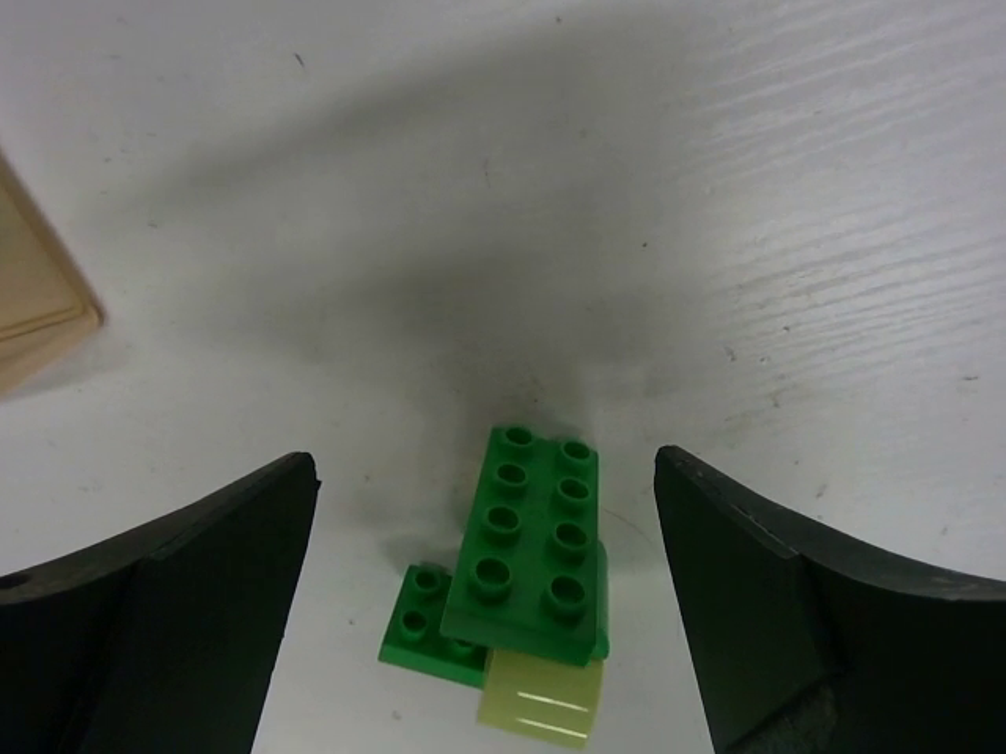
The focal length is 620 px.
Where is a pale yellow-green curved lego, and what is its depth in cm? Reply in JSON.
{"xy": [536, 698], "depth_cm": 17.2}
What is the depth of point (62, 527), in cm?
22.6
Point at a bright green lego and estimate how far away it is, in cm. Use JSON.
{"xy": [525, 592], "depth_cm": 13.2}
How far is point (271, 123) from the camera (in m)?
0.142
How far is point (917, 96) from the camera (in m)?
0.124
